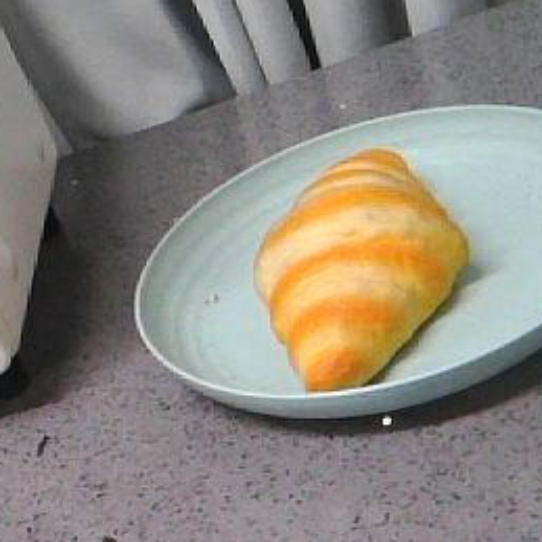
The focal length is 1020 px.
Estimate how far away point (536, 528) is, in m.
0.30
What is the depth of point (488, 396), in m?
0.35
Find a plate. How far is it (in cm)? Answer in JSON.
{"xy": [538, 189], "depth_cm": 43.1}
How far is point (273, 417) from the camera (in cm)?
38.8
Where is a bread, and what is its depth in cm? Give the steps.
Position in the image: (358, 264)
Endpoints: (281, 339), (429, 191)
Apparent size = √((429 - 281)² + (339 - 191)²) = 209 px
Actual size ≈ 8.0 cm
Depth = focal length · actual size / apparent size = 1020 · 8.0 / 209 = 39.0 cm
